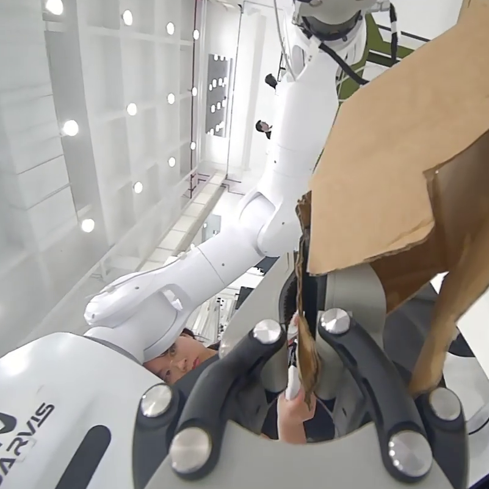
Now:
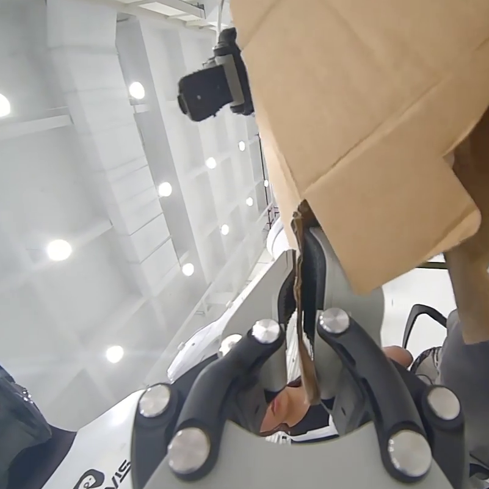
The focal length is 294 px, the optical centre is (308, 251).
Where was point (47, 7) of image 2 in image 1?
out of view
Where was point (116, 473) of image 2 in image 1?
[32, 417]
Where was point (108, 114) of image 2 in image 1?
[13, 25]
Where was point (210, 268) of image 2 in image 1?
[115, 228]
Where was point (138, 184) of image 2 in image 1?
[36, 115]
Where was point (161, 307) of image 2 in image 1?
[48, 264]
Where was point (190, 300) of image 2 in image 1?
[86, 260]
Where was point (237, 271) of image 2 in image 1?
[147, 235]
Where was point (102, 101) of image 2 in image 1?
[8, 8]
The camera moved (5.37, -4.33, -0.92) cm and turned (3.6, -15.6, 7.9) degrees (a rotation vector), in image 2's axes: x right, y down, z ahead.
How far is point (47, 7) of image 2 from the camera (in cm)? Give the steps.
Match in image 1: out of view, so can't triangulate
Depth ≈ 315.2 cm
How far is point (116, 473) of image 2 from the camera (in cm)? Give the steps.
Match in image 1: (32, 417)
Lens distortion: too large to triangulate
Depth ≈ 29.2 cm
